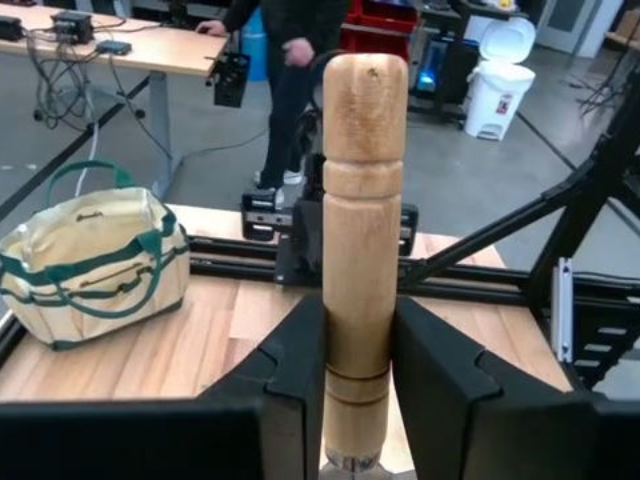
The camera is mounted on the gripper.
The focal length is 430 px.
### Could you tell me whether the bag would fit into a gap 40 centimetres wide?
yep

### Tell which is farther away: the bag or the wooden handle.
The more distant is the bag.

